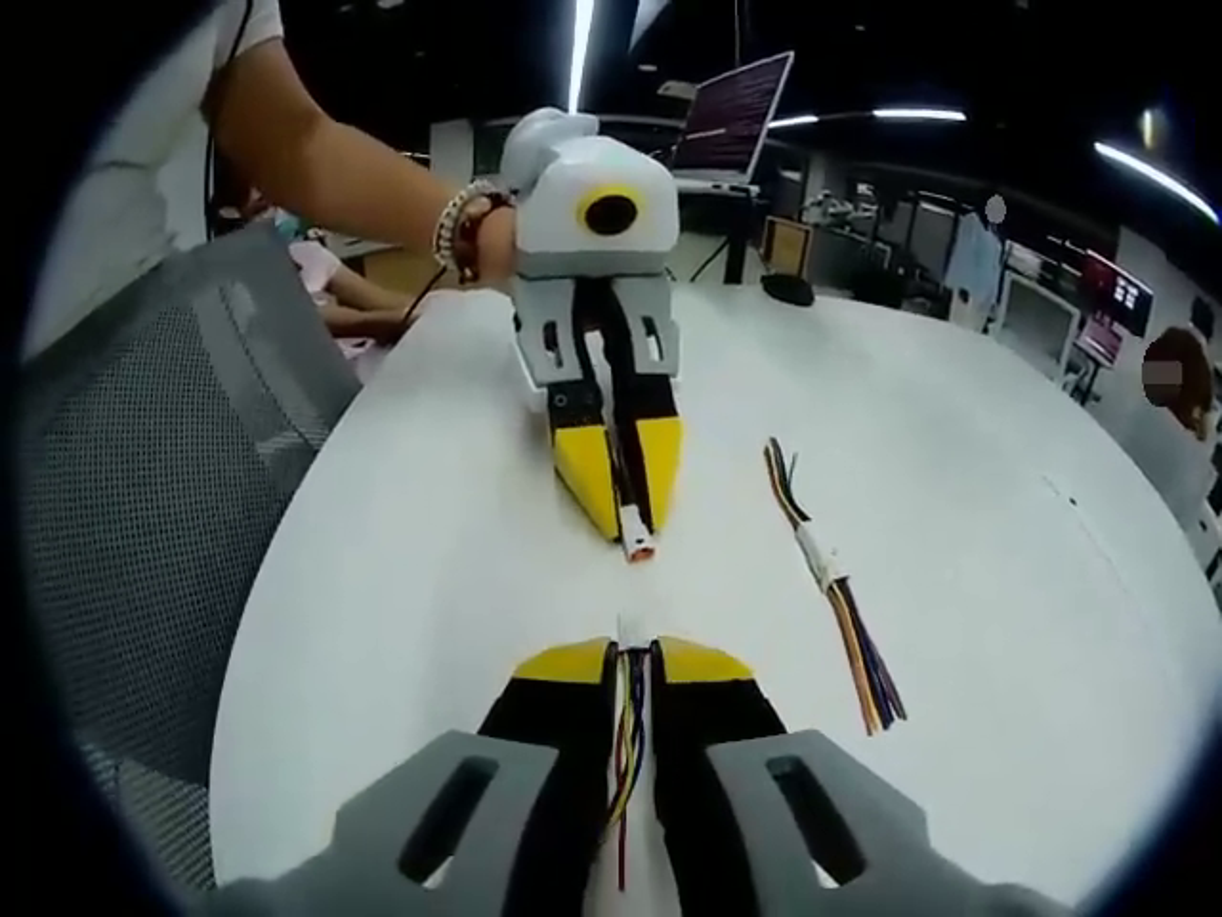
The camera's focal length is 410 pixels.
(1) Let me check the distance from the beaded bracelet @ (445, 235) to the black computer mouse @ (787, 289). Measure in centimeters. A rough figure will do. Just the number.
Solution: 45
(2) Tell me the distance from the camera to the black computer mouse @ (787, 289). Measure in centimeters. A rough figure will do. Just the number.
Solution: 49
